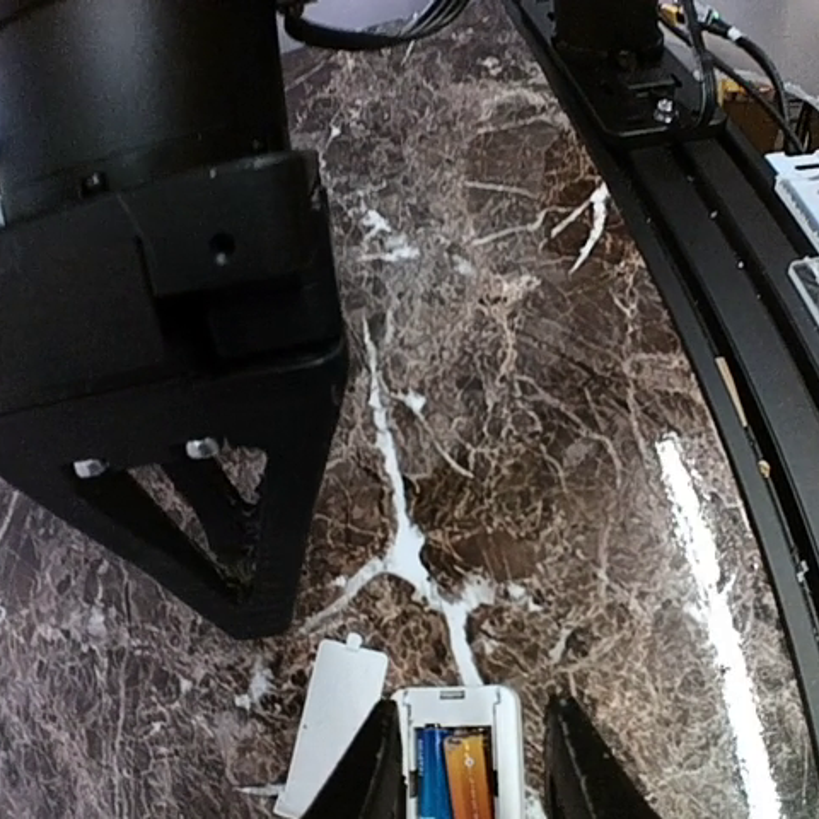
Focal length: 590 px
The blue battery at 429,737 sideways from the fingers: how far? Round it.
1 centimetre to the left
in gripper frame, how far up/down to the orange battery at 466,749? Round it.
down: 5 centimetres
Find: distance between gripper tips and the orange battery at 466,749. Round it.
roughly 5 centimetres
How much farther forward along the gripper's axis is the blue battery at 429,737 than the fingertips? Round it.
roughly 3 centimetres
